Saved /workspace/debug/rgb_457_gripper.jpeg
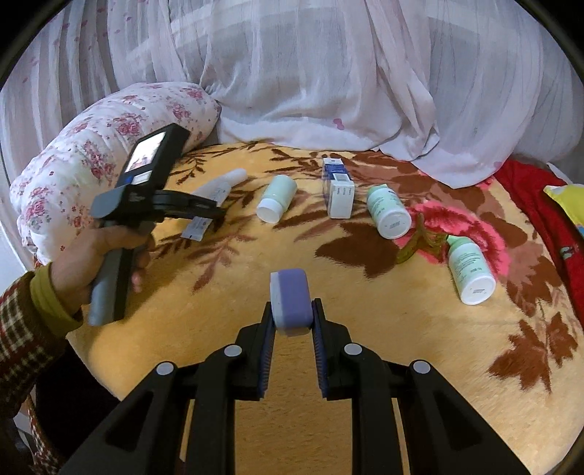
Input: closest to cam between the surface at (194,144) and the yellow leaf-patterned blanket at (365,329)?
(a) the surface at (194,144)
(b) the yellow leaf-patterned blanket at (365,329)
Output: (b) the yellow leaf-patterned blanket at (365,329)
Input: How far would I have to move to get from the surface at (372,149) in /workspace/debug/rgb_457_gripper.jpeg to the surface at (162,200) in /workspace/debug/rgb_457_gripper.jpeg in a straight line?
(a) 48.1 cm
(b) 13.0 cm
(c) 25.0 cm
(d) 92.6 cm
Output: (a) 48.1 cm
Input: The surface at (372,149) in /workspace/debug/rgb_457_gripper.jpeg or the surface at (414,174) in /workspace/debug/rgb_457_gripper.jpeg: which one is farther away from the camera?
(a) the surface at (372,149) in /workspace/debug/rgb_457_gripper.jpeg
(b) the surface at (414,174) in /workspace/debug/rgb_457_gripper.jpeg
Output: (a) the surface at (372,149) in /workspace/debug/rgb_457_gripper.jpeg
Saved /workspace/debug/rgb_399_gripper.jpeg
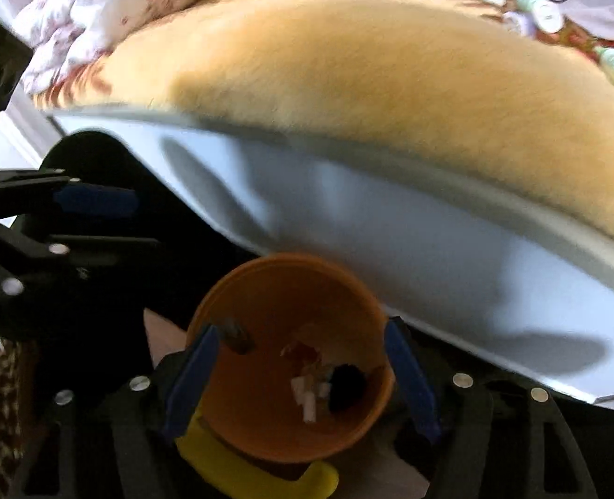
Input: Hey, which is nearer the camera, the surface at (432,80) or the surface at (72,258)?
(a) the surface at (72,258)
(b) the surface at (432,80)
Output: (a) the surface at (72,258)
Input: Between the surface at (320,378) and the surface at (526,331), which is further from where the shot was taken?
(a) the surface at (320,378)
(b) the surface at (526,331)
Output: (a) the surface at (320,378)
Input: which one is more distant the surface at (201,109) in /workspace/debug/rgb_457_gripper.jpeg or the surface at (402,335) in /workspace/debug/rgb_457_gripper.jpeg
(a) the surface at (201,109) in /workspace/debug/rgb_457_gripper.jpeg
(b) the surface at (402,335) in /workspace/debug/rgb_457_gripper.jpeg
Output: (a) the surface at (201,109) in /workspace/debug/rgb_457_gripper.jpeg
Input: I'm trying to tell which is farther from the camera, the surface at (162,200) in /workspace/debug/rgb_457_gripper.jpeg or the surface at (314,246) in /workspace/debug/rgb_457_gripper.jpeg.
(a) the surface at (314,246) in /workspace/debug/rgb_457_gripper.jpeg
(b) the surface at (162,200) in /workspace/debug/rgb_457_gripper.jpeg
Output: (a) the surface at (314,246) in /workspace/debug/rgb_457_gripper.jpeg
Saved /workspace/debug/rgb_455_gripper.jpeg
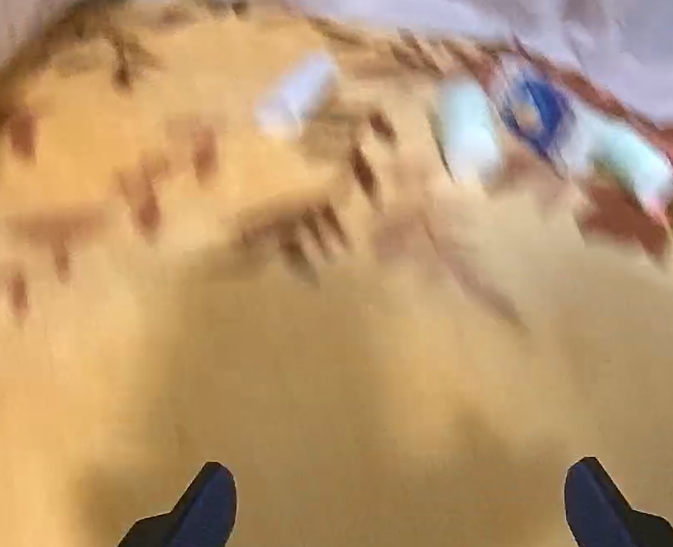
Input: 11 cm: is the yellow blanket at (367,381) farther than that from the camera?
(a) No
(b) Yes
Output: (b) Yes
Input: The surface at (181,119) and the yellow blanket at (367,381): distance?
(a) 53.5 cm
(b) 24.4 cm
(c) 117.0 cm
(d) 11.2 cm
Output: (b) 24.4 cm
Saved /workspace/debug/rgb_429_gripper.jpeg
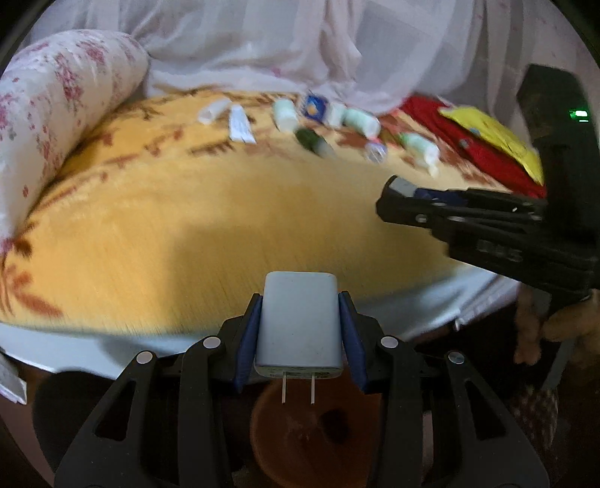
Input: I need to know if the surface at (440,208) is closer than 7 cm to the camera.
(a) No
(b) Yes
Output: (a) No
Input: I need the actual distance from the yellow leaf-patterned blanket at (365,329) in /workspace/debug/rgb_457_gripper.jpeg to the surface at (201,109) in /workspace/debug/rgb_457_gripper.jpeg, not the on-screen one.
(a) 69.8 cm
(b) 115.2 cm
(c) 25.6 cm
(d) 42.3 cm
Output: (a) 69.8 cm
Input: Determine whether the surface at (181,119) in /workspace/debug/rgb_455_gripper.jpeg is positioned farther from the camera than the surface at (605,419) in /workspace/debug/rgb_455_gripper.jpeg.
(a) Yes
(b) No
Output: (a) Yes
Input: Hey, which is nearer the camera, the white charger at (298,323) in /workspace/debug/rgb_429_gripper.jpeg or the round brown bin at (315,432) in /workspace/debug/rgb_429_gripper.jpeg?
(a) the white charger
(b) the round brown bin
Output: (a) the white charger
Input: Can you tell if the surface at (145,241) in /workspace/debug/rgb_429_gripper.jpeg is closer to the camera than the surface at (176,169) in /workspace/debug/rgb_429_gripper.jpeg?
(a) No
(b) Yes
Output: (b) Yes
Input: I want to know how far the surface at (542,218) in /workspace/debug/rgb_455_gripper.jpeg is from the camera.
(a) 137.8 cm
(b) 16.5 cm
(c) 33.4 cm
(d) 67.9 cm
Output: (c) 33.4 cm
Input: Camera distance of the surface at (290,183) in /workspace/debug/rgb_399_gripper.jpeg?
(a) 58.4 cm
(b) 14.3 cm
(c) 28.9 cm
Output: (c) 28.9 cm
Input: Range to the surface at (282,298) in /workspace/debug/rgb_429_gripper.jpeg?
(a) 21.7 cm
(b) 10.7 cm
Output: (b) 10.7 cm
